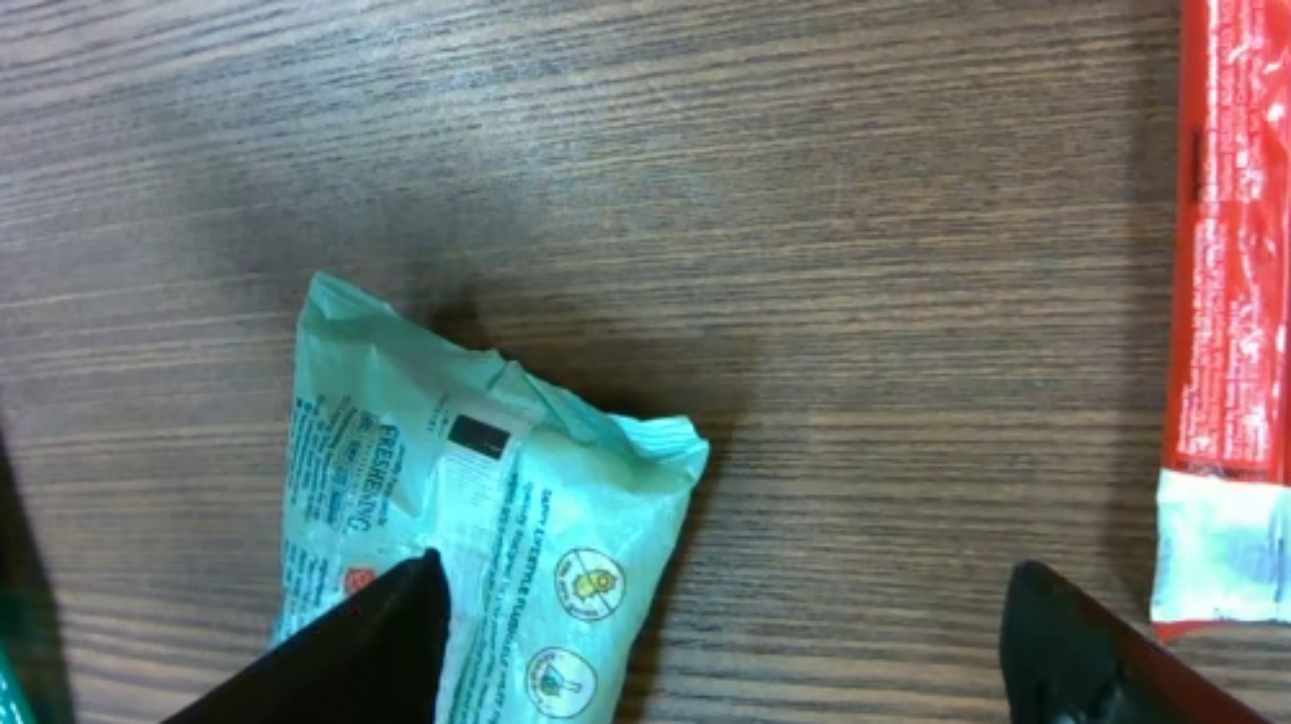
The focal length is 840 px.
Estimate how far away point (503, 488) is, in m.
0.14
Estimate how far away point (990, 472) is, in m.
0.14
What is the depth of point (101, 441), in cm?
20.3
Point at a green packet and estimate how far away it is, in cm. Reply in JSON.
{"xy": [454, 459], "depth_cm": 14.2}
